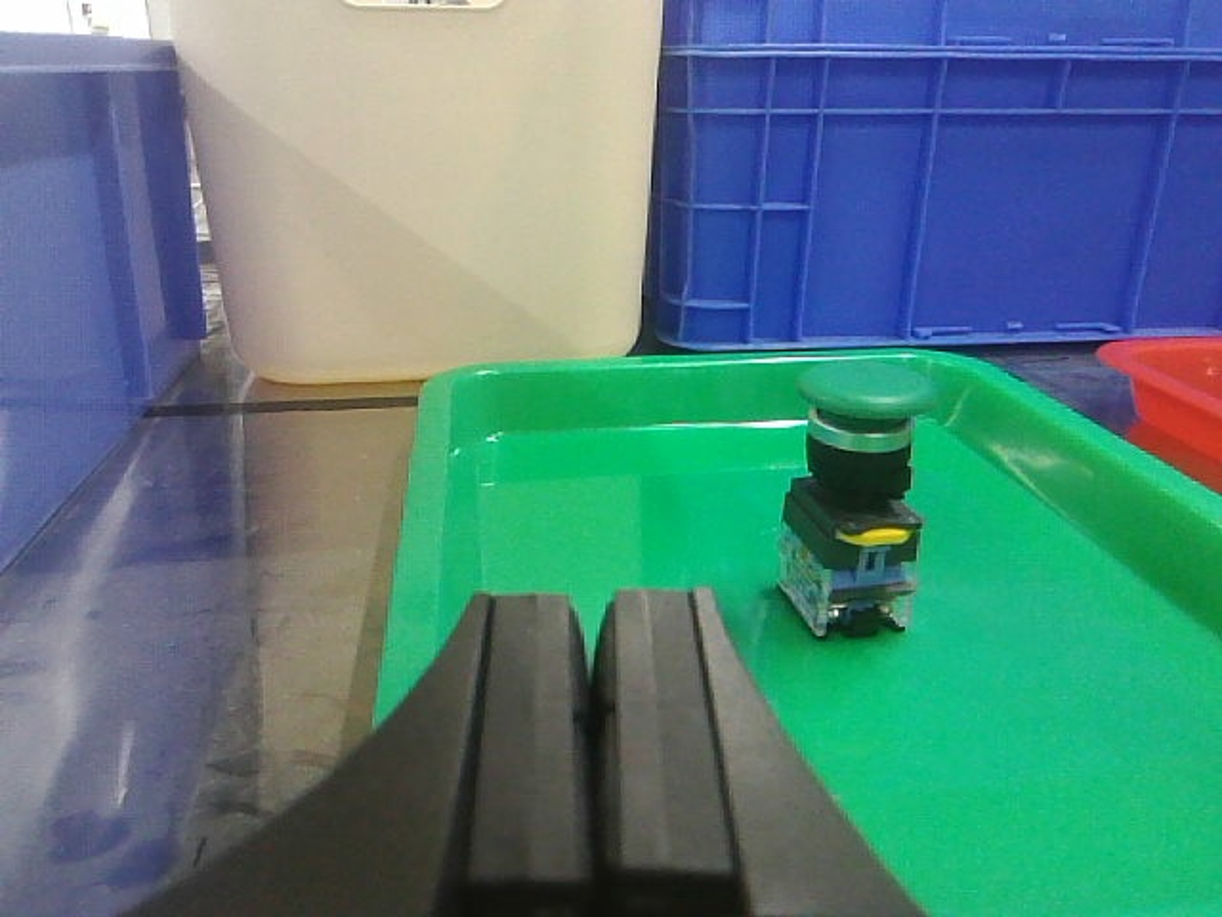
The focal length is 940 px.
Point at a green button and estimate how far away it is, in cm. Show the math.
Position in the image: (867, 390)
Edge pixels: (800, 389), (934, 389)
Size in pixels = 934 - 800 = 134 px
Real size ~ 3.5 cm
Depth = focal length * real size / size in pixels = 940 * 3.5 / 134 = 24.6 cm
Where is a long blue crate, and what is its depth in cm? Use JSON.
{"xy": [884, 170], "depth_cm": 51.2}
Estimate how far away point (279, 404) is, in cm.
46.6
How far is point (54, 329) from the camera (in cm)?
35.1
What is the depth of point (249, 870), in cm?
6.4
